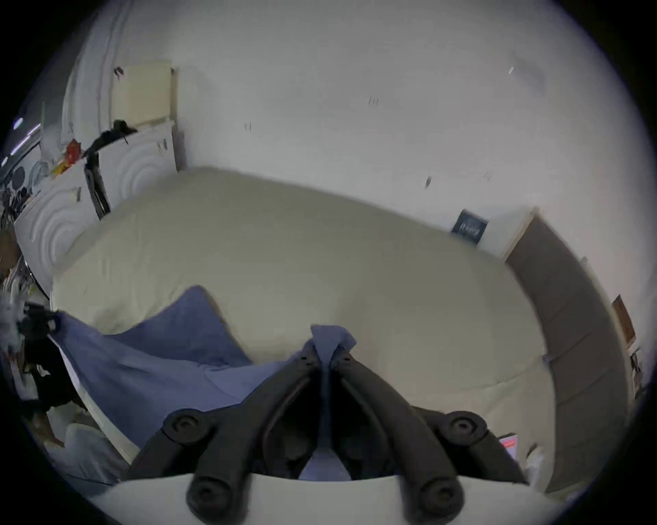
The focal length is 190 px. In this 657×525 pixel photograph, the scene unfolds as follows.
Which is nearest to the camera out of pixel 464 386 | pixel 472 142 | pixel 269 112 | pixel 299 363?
pixel 299 363

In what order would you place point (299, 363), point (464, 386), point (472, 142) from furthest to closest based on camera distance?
point (472, 142) → point (464, 386) → point (299, 363)

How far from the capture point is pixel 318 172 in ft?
2.97

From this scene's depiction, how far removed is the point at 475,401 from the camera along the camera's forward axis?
10.60 inches

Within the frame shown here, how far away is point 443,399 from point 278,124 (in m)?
1.20

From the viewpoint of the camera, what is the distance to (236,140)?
0.89m

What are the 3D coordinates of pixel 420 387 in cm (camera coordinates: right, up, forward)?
(18.1, -24.6, 30.4)

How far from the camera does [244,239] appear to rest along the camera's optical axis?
53.4cm

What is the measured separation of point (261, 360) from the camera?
30.5 centimetres

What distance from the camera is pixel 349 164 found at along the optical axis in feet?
2.76

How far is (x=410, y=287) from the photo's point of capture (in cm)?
50.3

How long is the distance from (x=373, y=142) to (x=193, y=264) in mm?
837

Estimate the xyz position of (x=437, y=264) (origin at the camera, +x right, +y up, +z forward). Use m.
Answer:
(0.380, -0.004, 0.608)

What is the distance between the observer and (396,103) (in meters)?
0.60

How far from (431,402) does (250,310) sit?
0.41 m

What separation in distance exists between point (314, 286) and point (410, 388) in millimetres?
307

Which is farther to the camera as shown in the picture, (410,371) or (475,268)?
(475,268)

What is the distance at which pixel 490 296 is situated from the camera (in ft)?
1.70

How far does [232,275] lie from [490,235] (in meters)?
1.18

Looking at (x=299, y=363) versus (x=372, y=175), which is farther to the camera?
(x=372, y=175)

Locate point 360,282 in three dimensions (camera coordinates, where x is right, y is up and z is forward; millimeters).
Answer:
(82, -50, 487)

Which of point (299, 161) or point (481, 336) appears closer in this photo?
point (481, 336)

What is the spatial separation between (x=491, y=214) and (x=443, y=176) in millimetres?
333
